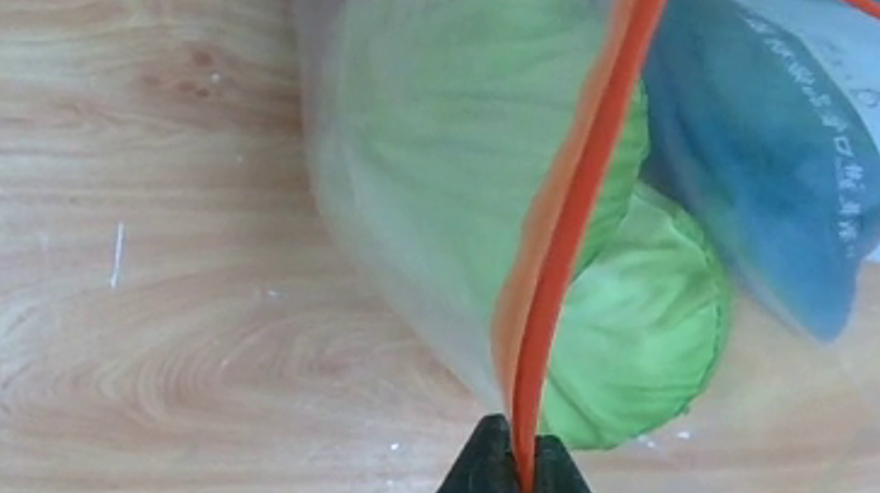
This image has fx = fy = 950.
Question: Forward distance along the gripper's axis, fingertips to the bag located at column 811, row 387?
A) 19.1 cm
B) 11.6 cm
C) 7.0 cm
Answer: A) 19.1 cm

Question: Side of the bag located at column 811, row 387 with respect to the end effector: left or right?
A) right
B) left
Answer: A) right

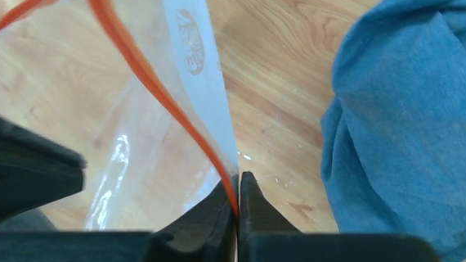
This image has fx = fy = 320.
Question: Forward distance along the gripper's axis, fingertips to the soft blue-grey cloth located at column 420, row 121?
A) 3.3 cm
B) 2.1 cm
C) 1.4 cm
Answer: A) 3.3 cm

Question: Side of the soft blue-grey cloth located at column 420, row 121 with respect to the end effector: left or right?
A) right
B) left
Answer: A) right

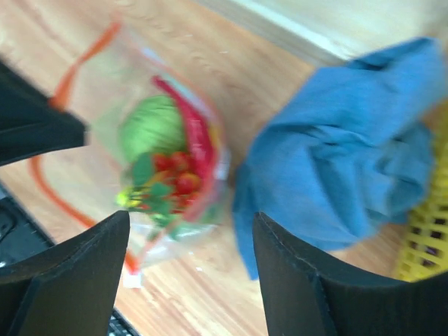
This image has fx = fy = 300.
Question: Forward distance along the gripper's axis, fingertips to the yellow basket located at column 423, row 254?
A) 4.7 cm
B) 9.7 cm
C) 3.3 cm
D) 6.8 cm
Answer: D) 6.8 cm

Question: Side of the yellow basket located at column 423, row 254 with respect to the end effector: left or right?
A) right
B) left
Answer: A) right

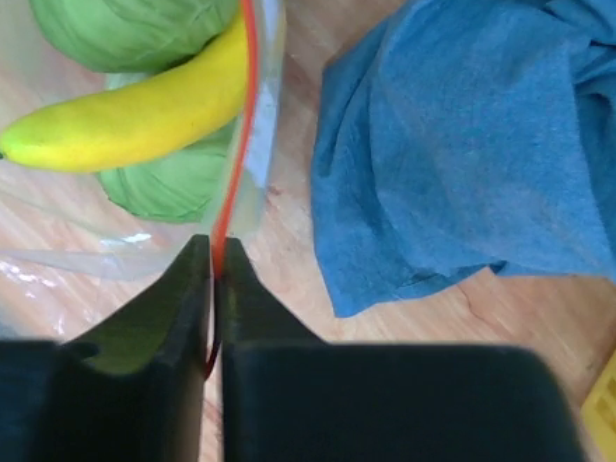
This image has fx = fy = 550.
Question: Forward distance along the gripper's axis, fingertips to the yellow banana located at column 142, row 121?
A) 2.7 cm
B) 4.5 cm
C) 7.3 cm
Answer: C) 7.3 cm

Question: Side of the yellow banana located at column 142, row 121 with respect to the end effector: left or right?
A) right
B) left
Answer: B) left

